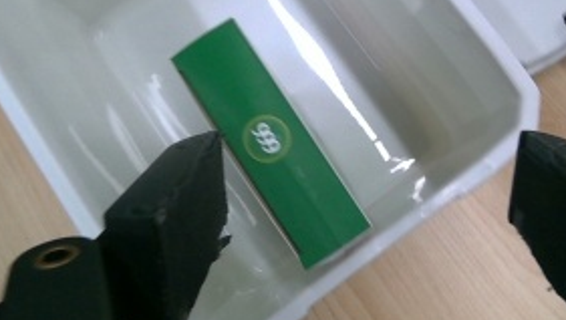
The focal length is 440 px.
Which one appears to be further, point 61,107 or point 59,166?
point 61,107

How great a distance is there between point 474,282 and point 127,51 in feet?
0.93

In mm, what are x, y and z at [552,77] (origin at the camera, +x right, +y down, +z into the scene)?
(188, -57, 282)

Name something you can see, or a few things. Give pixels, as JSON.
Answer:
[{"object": "box", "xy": [270, 139]}]

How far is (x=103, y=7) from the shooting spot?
0.31 m

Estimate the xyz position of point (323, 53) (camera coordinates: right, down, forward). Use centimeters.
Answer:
(2.9, -7.5, 30.1)

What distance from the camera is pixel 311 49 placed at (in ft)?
0.99

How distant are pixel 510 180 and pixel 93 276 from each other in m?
0.28

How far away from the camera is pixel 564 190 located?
74 millimetres

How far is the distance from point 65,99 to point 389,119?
0.628 ft

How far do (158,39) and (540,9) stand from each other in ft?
0.85

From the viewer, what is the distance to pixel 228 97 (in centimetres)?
17.9

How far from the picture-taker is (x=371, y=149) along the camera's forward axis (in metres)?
0.29

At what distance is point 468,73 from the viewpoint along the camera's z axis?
19.2 centimetres

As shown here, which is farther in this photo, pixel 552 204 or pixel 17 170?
pixel 17 170

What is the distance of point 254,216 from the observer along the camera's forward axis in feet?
0.98

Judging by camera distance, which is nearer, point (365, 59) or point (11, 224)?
point (365, 59)

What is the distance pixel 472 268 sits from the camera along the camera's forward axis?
10.99 inches
